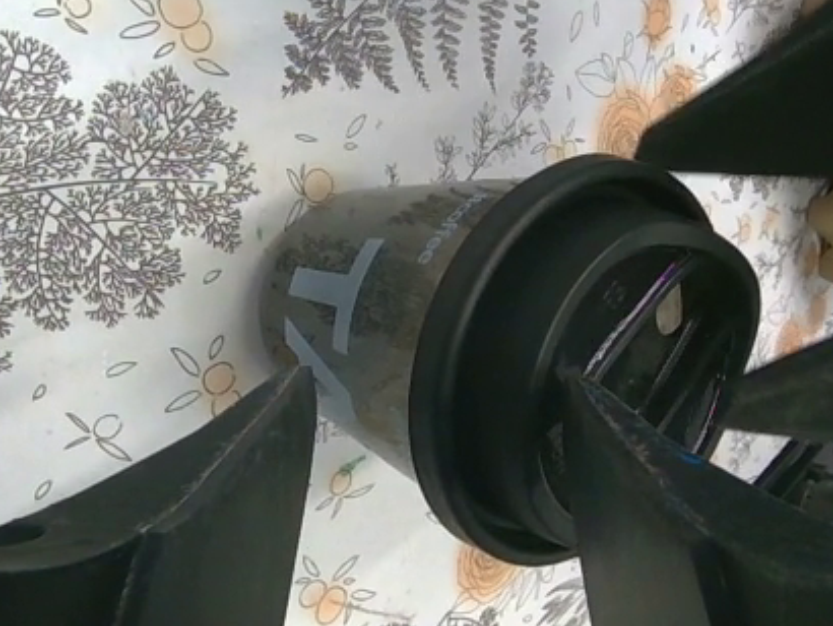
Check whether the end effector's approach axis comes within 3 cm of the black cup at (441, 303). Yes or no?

yes

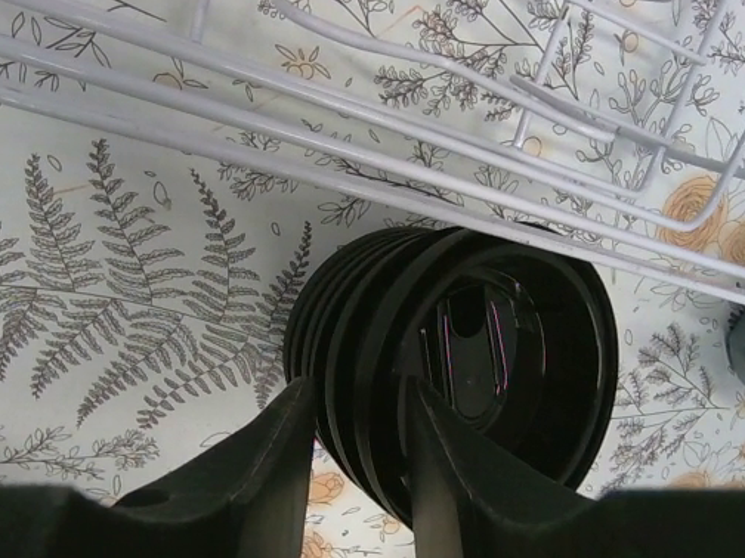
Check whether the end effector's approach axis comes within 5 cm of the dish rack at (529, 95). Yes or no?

no

